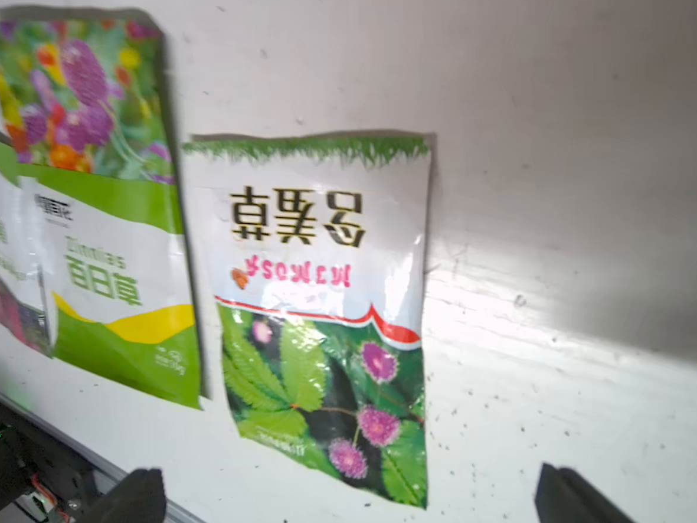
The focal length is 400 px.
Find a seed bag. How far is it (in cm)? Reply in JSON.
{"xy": [308, 210], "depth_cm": 15.0}
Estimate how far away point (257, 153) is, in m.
0.153
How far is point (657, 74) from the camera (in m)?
0.096
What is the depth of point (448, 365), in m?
0.148
